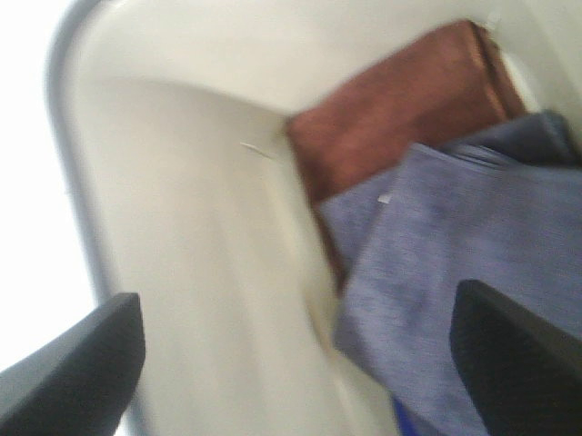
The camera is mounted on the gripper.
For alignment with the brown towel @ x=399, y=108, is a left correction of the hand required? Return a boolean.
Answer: false
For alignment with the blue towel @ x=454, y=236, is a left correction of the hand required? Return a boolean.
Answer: false
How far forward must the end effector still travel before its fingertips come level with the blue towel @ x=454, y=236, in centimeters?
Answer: around 15.4 centimeters
